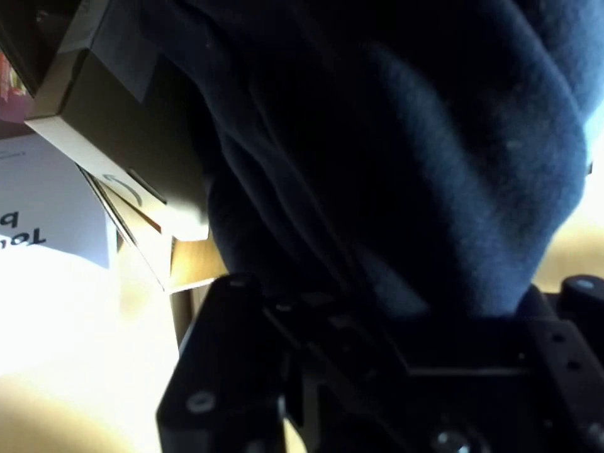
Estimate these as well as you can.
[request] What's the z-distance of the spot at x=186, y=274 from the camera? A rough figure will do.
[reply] 39cm.
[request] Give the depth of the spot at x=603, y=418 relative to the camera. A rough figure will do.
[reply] 7cm.
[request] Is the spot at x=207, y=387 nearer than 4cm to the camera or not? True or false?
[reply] False.
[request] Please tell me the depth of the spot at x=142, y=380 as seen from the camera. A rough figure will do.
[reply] 37cm.
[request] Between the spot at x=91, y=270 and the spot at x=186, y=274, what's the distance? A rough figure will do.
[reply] 8cm.
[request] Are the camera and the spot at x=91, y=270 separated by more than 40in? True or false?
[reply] False.
